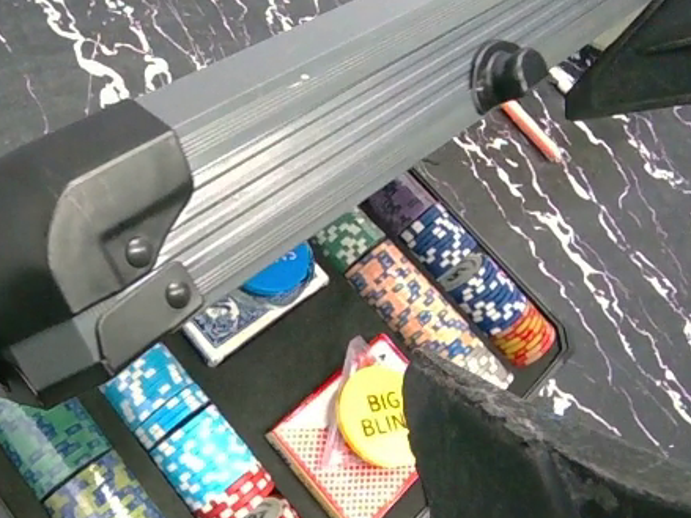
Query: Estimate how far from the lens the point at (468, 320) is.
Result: Roughly 16.7in.
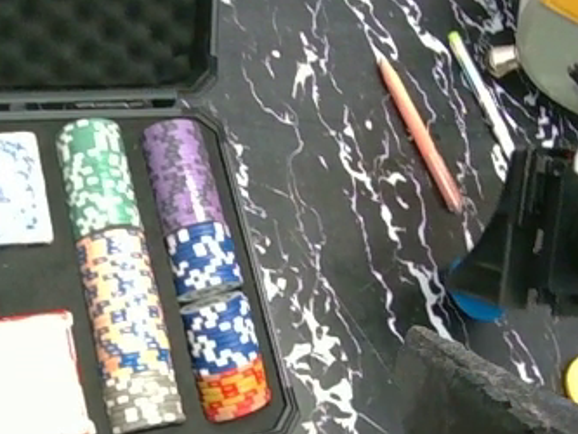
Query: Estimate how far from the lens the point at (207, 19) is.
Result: Roughly 18.6in.
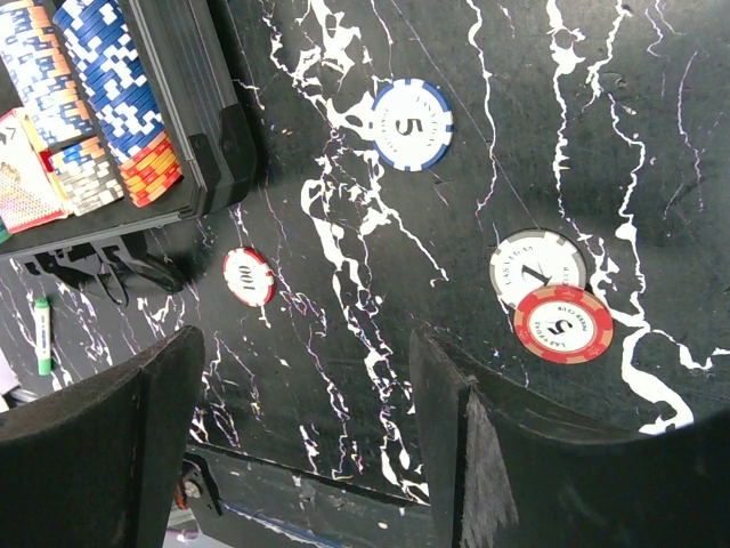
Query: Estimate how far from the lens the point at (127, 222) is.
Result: Roughly 10.7in.
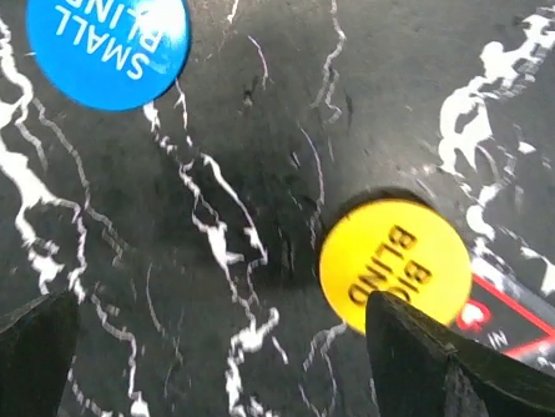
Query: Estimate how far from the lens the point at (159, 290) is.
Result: Roughly 7.8in.
